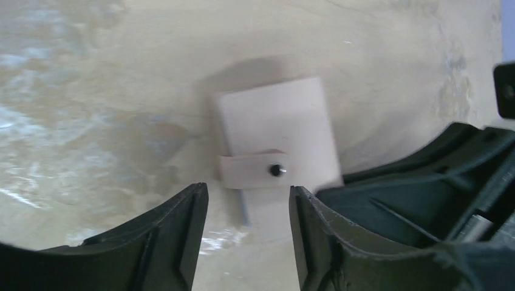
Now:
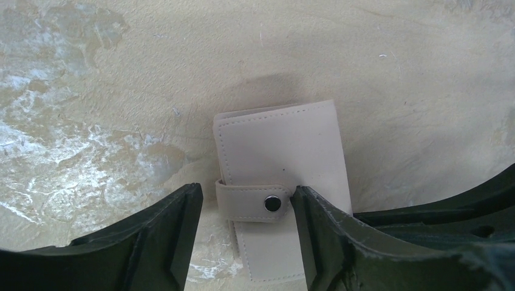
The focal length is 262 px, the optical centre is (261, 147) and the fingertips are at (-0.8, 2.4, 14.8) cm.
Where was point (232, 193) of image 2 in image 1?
[237, 163]
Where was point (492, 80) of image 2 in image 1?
[427, 64]
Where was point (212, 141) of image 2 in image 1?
[212, 119]
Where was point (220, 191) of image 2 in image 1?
[225, 163]
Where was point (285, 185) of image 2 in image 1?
[285, 152]
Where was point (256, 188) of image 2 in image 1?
[259, 157]
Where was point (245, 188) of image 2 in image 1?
[249, 157]
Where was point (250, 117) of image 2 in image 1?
[250, 92]
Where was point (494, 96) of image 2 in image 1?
[429, 78]
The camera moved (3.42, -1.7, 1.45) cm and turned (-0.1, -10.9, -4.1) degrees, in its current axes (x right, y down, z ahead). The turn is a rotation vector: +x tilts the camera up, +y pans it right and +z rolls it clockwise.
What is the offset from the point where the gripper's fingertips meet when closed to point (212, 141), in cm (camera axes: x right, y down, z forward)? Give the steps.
Same point in image 1: (212, 119)
Lens distortion: small
Corrected for the turn = (212, 119) rotated by (0.1, 10.9, 4.1) degrees = (264, 117)
Shift in x = 264 − 212 = 52 px
Pixels from centre = 264 − 261 = 3 px
Depth = (focal length × move right − pixels from centre × move ahead) / shift = (262 × 3.42 − 3 × 1.45) / 52 = (896.04 − 4.35) / 52 = 891.69 / 52 = 17.1 cm
Right of the camera = (x − centre x) × depth / focal length = (212 − 261) × 17.1 / 262 = -3.2 cm
Down from the camera = (y − centre y) × depth / focal length = (141 − 147) × 17.1 / 262 = -0.4 cm
From the fingertips = (right, down, depth) − fingertips = (-3.2, -0.4, 17.1) − (-0.8, 2.4, 14.8) = (-2.4, -2.8, 2.3) cm
Between the fingers? no
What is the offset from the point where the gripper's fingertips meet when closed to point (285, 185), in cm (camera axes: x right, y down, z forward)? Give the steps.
Same point in image 1: (285, 152)
Lens distortion: small
Corrected for the turn = (285, 152) rotated by (0.1, 10.9, 4.1) degrees = (336, 155)
Shift in x = 336 − 285 = 51 px
Pixels from centre = 336 − 261 = 75 px
Depth = (focal length × move right − pixels from centre × move ahead) / shift = (262 × 3.42 − 75 × 1.45) / 51 = (896.04 − 108.75) / 51 = 787.29 / 51 = 15.4 cm
Right of the camera = (x − centre x) × depth / focal length = (285 − 261) × 15.4 / 262 = 1.4 cm
Down from the camera = (y − centre y) × depth / focal length = (185 − 147) × 15.4 / 262 = 2.2 cm
From the fingertips = (right, down, depth) − fingertips = (1.4, 2.2, 15.4) − (-0.8, 2.4, 14.8) = (2.2, -0.2, 0.6) cm
Between the fingers? maybe
